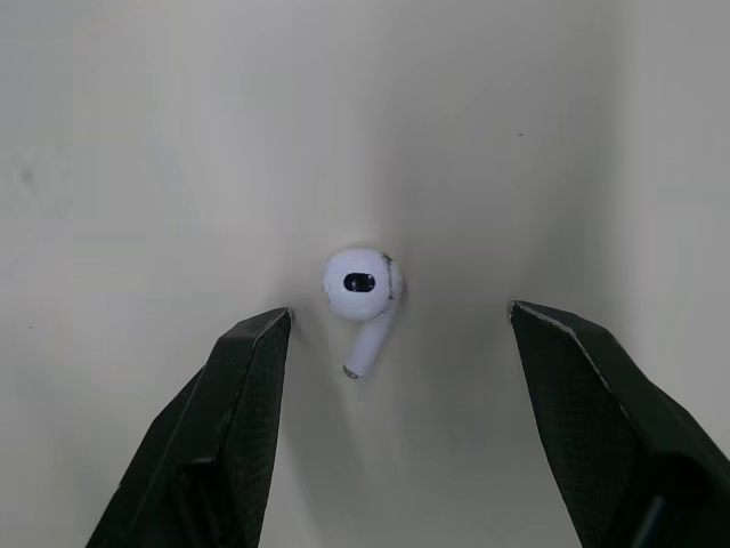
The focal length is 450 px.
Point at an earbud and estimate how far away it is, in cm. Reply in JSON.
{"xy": [363, 280], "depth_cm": 10.6}
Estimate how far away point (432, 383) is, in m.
0.116
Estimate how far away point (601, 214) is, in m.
0.104
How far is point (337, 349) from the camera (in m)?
0.115
